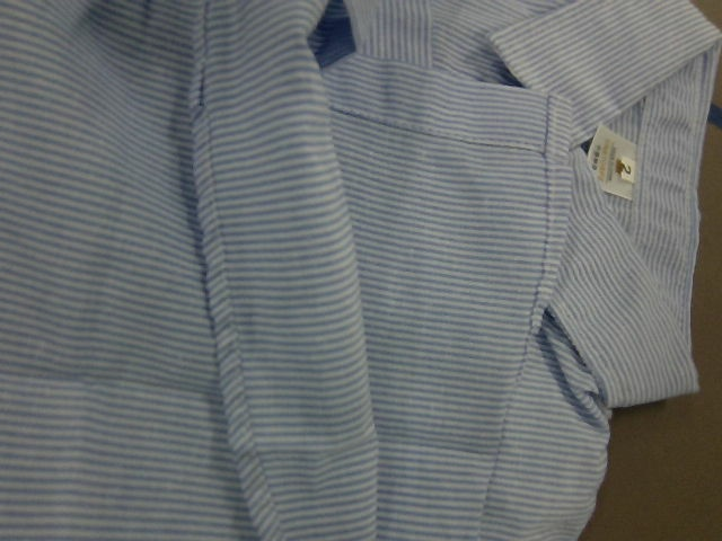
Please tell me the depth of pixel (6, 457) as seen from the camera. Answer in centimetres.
about 13 cm

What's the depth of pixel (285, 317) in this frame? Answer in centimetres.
about 16 cm

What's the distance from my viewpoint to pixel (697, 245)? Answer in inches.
about 9 in

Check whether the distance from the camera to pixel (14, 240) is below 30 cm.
yes

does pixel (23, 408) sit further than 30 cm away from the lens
no

